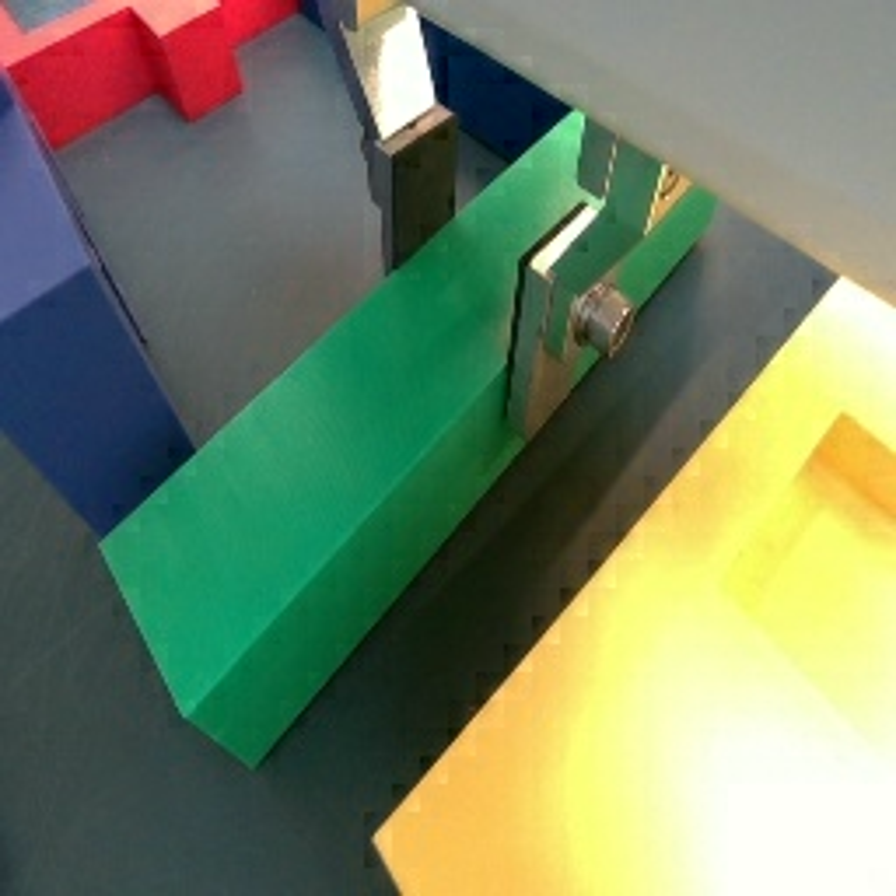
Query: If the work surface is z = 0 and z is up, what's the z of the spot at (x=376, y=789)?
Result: Its height is 0.0 centimetres.
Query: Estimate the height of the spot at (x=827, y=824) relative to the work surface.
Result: Its height is 5.4 centimetres.
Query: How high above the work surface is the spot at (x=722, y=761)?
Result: It's 5.4 centimetres up.
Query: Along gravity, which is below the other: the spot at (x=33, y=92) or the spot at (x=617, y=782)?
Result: It's the spot at (x=33, y=92).
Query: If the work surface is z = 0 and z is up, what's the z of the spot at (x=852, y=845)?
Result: Its height is 5.4 centimetres.
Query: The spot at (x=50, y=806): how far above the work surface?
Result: Its height is 0.0 centimetres.
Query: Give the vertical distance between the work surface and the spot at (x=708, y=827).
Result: Its height is 5.4 centimetres.
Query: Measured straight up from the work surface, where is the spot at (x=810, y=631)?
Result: It's 4.5 centimetres up.
